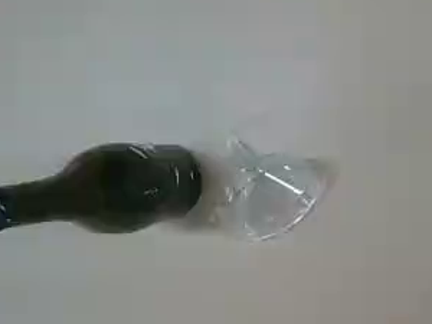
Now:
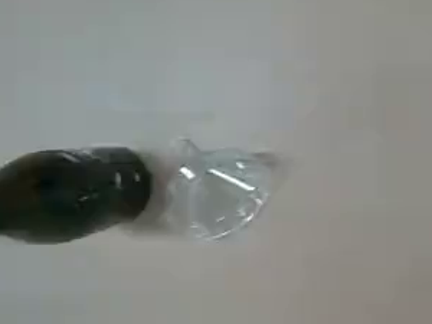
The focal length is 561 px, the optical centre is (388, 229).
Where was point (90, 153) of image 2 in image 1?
[152, 148]
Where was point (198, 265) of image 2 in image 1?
[241, 264]
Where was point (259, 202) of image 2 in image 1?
[308, 205]
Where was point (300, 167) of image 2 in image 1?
[348, 175]
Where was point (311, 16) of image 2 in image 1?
[370, 30]
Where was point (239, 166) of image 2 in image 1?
[287, 168]
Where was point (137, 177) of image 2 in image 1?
[192, 175]
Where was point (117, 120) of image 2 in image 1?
[174, 118]
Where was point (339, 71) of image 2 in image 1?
[393, 84]
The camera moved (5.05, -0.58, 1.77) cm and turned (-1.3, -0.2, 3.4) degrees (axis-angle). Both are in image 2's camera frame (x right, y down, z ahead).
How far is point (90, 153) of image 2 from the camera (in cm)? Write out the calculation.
Same point in image 1: (152, 148)
Lens distortion: small
Corrected for the turn = (152, 148) rotated by (1.3, 0.2, -3.4) degrees = (149, 149)
Parallax in x = 149 - 90 = 59 px
Pixels from centre = 149 - 388 = -239 px
Depth = (focal length * move right - pixels from centre * move ahead) / parallax = (561 * 5.05 - (-239) * 1.77) / 59 = (2833.05 - (-423.03)) / 59 = 3256.08 / 59 = 55.2 cm
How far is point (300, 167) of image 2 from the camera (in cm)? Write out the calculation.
Same point in image 1: (348, 175)
Lens distortion: small
Corrected for the turn = (348, 175) rotated by (1.3, 0.2, -3.4) degrees = (346, 165)
Parallax in x = 346 - 300 = 46 px
Pixels from centre = 346 - 388 = -42 px
Depth = (focal length * move right - pixels from centre * move ahead) / parallax = (561 * 5.05 - (-42) * 1.77) / 46 = (2833.05 - (-74.34)) / 46 = 2907.39 / 46 = 63.2 cm
